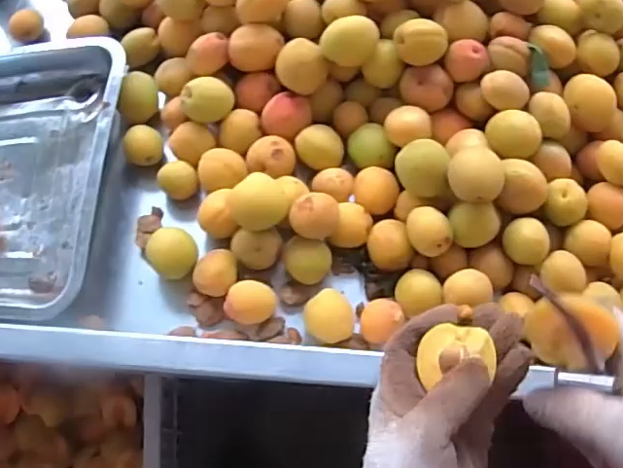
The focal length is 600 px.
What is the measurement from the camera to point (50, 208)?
499mm

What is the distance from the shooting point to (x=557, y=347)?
0.30 metres

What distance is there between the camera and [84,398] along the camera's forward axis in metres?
0.63

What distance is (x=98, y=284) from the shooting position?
507 millimetres

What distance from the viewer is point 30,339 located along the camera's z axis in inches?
16.67

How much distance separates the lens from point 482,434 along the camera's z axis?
344 millimetres

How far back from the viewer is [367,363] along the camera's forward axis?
1.386ft

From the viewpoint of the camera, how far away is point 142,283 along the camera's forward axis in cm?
50.7

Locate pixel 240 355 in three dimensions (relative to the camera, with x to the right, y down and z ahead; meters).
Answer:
(-0.050, 0.085, 0.413)

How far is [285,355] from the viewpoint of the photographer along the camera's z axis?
0.41 metres
